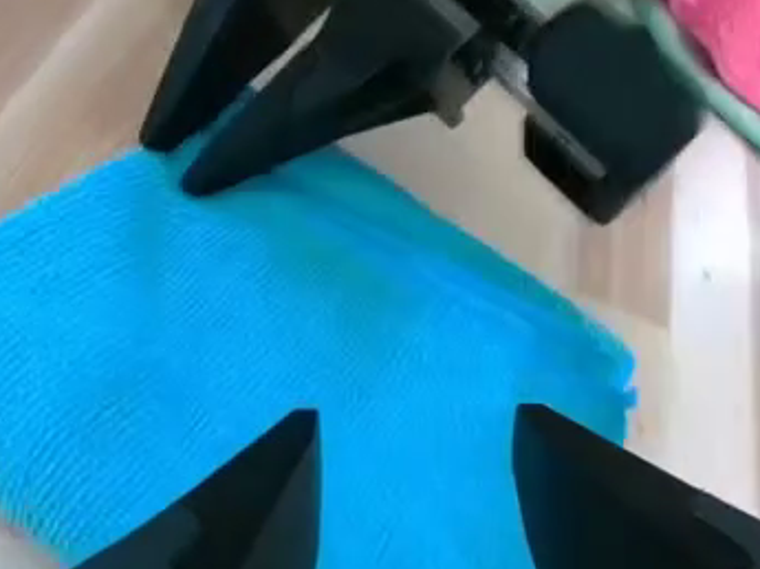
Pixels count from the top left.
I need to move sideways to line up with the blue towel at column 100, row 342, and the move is 2.7 inches left.
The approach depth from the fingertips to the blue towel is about 2.3 inches.
